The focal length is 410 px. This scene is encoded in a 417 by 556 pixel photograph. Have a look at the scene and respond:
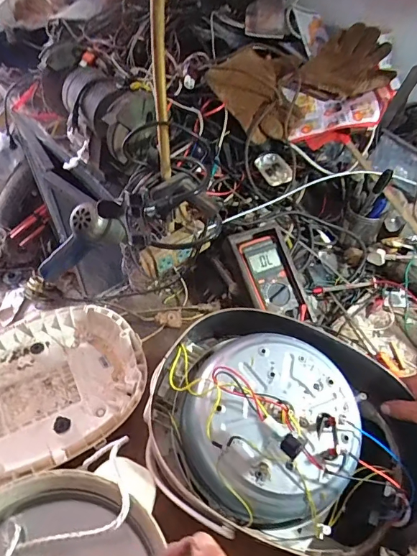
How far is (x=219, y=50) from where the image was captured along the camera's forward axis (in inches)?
39.71

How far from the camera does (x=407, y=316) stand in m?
0.780

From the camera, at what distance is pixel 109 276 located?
4.341 feet

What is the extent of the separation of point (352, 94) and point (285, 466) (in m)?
0.773

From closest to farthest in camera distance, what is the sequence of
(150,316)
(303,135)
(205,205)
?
(205,205) < (150,316) < (303,135)

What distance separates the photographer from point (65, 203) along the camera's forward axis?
1.159 m

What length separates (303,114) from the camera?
2.874 ft

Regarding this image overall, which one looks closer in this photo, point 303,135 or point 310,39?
point 303,135

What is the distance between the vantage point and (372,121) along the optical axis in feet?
2.740

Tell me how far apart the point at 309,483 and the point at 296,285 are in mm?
376

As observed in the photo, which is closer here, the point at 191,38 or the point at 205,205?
the point at 205,205

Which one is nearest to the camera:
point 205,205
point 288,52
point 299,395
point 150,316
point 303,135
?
point 299,395

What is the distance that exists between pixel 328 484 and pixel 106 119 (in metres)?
0.761

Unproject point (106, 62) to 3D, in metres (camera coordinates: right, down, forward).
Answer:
(-0.251, -0.528, 1.004)

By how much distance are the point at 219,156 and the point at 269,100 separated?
17.3 cm

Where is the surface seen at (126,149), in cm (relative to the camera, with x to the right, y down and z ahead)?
(-17.9, -28.3, 89.8)

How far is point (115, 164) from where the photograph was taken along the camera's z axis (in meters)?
0.929

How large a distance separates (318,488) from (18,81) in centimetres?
141.7

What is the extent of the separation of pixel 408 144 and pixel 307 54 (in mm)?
339

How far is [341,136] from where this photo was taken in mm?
864

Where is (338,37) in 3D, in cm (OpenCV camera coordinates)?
(30.5, -56.5, 96.2)

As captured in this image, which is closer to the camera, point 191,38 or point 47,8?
point 191,38

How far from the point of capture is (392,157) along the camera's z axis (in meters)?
0.894
